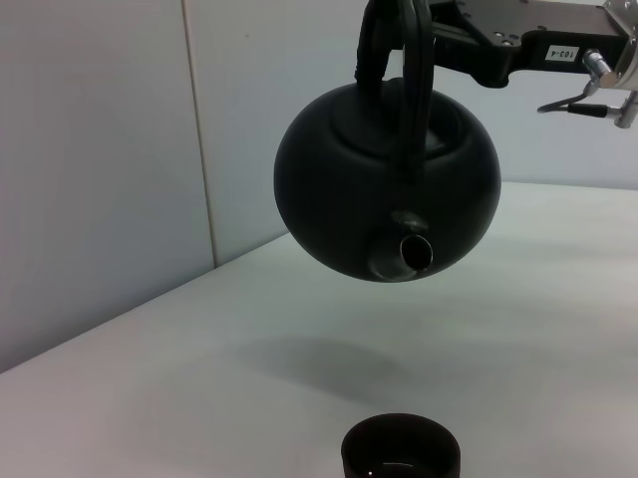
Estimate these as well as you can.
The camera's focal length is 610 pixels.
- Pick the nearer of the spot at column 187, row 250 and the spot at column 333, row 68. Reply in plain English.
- Of the spot at column 333, row 68 and the spot at column 187, row 250, the one nearer the lens is the spot at column 187, row 250.
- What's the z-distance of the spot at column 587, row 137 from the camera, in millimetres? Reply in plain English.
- In this image, the depth of the spot at column 587, row 137 is roughly 742 millimeters.
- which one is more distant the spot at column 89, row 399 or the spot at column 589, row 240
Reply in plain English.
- Depth comparison of the spot at column 89, row 399 and the spot at column 589, row 240: the farther is the spot at column 589, row 240.
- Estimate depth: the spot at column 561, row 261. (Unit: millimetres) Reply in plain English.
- The estimated depth of the spot at column 561, row 261 from the camera is 530 millimeters.
